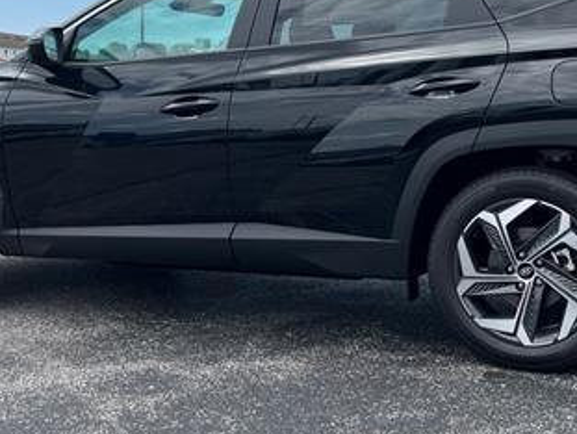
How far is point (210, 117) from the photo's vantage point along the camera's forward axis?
3.73 m

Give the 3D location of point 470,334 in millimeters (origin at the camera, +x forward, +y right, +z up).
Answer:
(3413, 726, -469)

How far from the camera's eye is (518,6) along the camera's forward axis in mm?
3290

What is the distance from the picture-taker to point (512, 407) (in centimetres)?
309

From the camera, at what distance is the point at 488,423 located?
297 centimetres

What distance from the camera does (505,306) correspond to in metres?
3.39

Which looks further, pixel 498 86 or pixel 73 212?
pixel 73 212

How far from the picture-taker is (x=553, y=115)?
3.16 m

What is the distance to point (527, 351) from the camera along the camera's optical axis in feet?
10.9

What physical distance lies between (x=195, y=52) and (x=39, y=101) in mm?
853

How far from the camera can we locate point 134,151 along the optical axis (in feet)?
12.9

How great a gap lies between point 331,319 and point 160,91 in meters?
1.37

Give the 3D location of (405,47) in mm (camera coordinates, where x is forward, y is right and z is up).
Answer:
(3393, 469, 683)

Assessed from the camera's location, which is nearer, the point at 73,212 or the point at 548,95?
the point at 548,95

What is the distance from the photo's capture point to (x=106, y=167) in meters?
4.01

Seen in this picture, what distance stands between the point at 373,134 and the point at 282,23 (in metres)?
0.69

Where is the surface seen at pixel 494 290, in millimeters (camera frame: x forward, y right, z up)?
(3356, 813, -290)

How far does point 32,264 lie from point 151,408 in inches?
110

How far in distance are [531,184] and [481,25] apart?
2.18 ft

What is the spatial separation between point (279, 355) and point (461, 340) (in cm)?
78

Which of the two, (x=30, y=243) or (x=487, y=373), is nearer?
(x=487, y=373)
